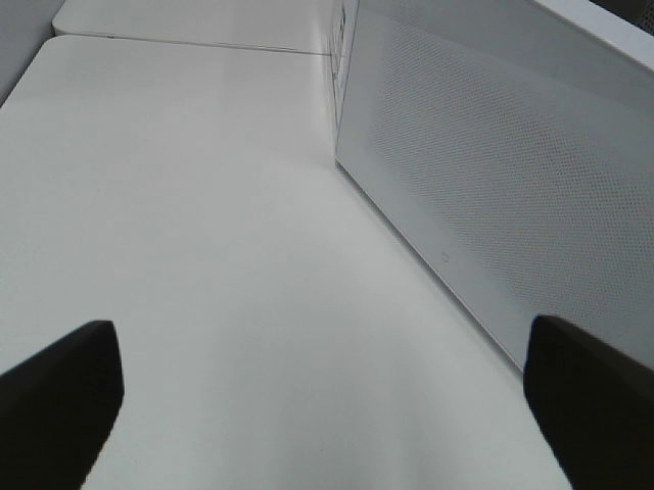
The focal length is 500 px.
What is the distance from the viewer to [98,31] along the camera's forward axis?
0.674 m

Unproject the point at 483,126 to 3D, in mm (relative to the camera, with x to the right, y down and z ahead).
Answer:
(105, -64, 336)

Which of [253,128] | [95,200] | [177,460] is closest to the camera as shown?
[177,460]

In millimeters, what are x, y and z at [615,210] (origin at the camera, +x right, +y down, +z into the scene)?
(154, -6, 270)

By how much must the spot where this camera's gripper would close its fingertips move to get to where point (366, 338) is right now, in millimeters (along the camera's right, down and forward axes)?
(33, 59, 276)

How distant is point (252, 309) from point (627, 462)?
1.110ft

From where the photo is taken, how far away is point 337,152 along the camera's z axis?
52.9 cm

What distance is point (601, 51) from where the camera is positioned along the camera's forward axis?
0.817 feet

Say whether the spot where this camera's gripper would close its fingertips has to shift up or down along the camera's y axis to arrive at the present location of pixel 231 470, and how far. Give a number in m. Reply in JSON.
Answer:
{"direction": "down", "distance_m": 0.124}

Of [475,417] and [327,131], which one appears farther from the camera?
[327,131]

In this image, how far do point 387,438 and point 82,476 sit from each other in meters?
0.275

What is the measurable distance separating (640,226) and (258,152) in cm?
37.2

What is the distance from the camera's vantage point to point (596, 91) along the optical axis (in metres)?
0.259

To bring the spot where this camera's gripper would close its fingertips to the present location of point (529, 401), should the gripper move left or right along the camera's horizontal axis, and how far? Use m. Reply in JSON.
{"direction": "right", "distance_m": 0.049}

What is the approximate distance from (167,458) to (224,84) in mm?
440

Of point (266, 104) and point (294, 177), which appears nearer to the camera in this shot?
point (294, 177)

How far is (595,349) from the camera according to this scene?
0.100 meters

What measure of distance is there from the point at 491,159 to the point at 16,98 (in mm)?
511

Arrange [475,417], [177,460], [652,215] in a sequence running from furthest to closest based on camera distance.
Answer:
[475,417], [177,460], [652,215]

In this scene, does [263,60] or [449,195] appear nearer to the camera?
[449,195]

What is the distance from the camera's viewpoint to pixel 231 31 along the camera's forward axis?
2.337 feet

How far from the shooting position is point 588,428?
0.098m

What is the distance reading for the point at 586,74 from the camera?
261 mm

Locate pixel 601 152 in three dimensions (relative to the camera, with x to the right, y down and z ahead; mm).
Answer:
(145, -37, 267)

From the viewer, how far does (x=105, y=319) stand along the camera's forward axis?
1.265 ft

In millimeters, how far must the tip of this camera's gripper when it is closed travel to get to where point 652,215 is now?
213

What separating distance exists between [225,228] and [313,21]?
16.85 inches
